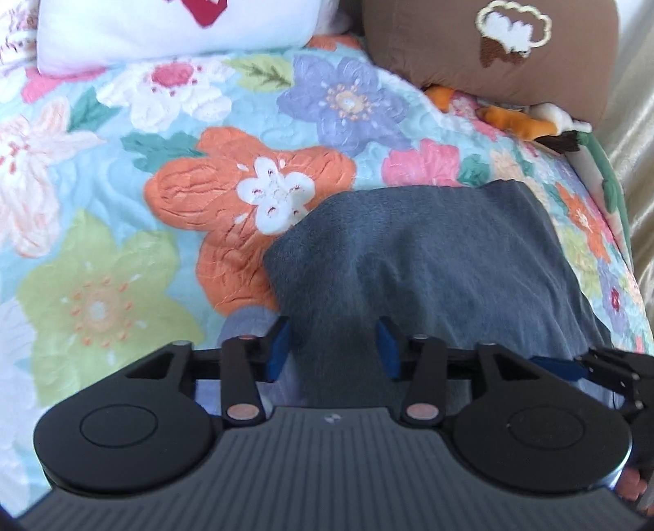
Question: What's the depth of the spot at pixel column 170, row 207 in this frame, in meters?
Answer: 0.167

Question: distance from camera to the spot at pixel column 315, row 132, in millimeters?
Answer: 256

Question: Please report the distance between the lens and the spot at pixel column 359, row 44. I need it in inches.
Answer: 14.5

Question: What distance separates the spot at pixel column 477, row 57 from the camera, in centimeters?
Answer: 33.4

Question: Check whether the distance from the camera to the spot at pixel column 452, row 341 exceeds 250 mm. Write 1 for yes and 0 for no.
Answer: 0

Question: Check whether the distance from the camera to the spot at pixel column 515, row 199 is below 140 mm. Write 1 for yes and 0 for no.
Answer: 0

